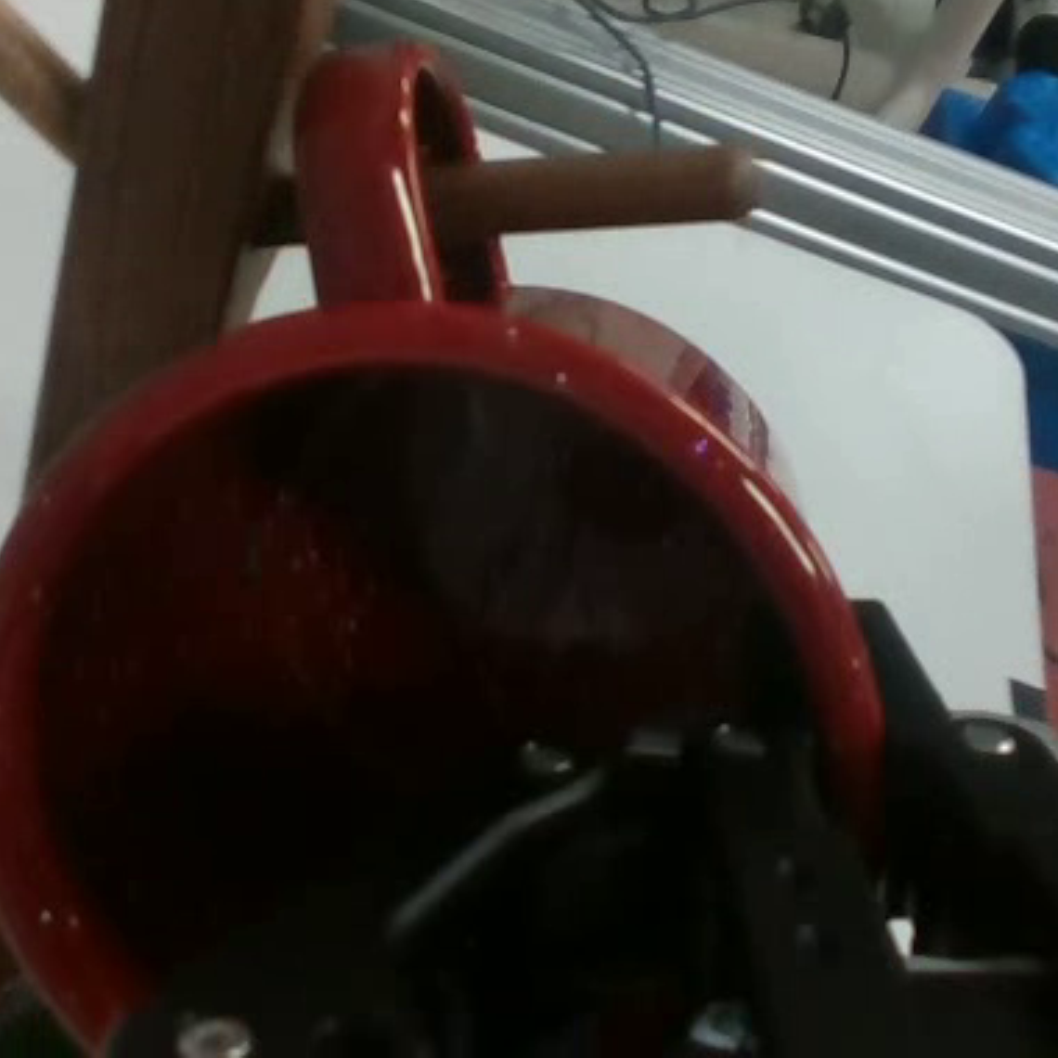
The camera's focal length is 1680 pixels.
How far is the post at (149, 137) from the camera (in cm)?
19.6
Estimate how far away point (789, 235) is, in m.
0.902
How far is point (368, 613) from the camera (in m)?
0.209
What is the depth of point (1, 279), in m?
0.579
